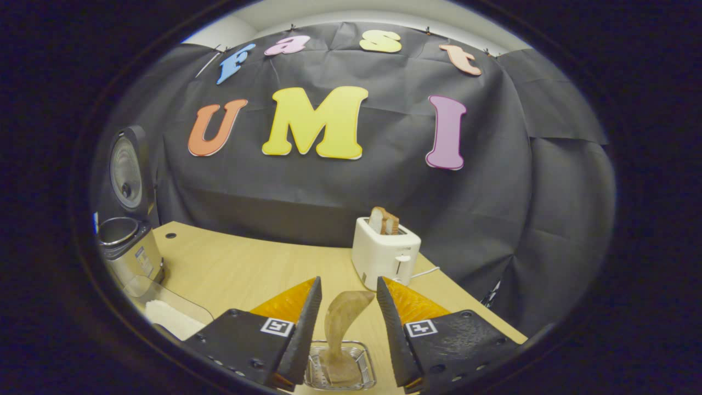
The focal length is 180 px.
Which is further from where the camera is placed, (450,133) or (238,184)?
(238,184)

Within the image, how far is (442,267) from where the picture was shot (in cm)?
61.7

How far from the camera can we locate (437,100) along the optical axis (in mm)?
462

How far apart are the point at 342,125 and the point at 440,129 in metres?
0.327

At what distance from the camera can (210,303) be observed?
0.249 m

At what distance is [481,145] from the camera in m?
0.482

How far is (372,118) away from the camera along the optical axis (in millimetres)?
512

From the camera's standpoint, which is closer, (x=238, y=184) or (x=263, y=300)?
(x=263, y=300)

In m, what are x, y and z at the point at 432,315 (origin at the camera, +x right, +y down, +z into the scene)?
(0.048, 0.065, 0.079)

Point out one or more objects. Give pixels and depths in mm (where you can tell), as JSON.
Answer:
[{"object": "toaster", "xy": [385, 258], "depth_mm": 373}, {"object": "cooker", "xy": [127, 241]}, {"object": "holder", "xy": [340, 373]}, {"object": "spoon", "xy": [343, 323]}]

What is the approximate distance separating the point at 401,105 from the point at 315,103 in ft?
0.968

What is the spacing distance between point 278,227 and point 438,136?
0.664m

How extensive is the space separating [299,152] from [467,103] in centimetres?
66.4

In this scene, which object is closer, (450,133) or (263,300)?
(263,300)

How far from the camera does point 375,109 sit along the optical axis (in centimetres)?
50.4

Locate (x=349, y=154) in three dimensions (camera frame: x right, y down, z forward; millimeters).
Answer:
(3, -213, 544)

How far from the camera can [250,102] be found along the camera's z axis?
1.756 feet

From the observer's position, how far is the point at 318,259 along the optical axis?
55.0cm
